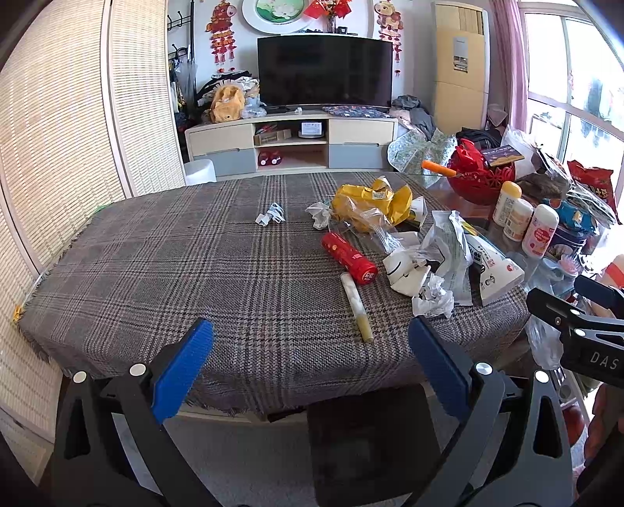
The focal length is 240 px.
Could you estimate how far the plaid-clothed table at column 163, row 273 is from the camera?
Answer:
12.6 in
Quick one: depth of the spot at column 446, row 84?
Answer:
52.3 in
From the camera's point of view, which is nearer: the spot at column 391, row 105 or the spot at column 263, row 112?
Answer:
the spot at column 263, row 112
